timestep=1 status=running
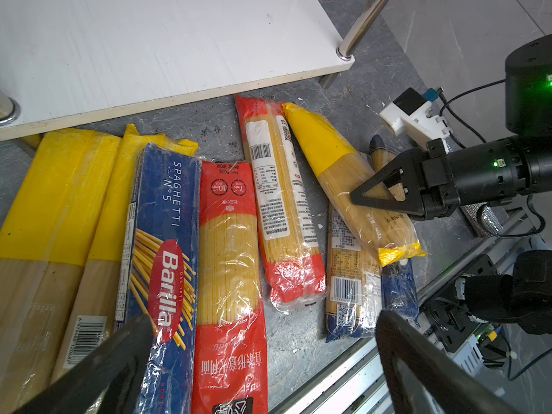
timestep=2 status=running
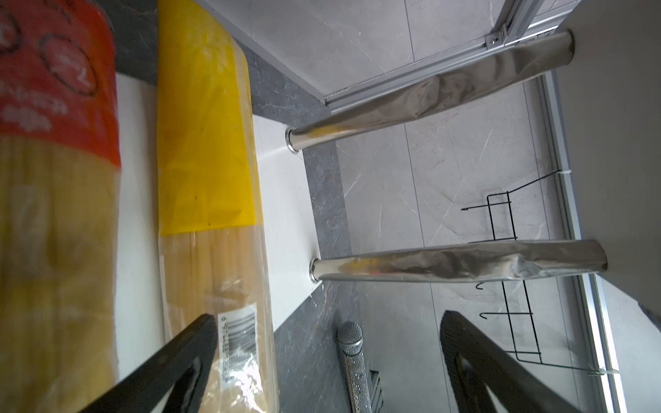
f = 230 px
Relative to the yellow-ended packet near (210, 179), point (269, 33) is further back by 9.1 in.
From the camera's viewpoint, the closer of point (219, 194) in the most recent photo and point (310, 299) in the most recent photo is point (219, 194) in the most recent photo.
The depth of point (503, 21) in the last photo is 17.7 in.
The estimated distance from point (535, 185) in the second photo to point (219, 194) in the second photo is 24.5 in.
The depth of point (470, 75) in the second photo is 8.4 in.
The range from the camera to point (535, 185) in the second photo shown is 19.5 in.
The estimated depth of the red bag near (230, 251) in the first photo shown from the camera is 10.6 in.
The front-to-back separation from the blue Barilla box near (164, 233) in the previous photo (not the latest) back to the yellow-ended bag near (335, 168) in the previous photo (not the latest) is 4.1 in.
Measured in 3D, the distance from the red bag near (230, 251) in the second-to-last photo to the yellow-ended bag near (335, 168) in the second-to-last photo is 6.9 in.
